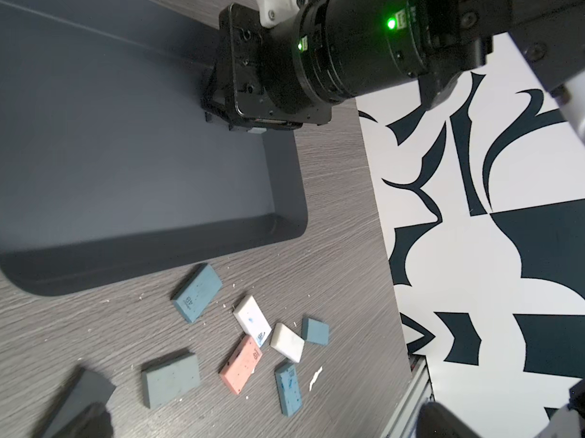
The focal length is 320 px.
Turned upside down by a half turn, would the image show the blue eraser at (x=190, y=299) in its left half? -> no
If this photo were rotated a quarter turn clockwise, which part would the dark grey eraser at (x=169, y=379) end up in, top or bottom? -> top
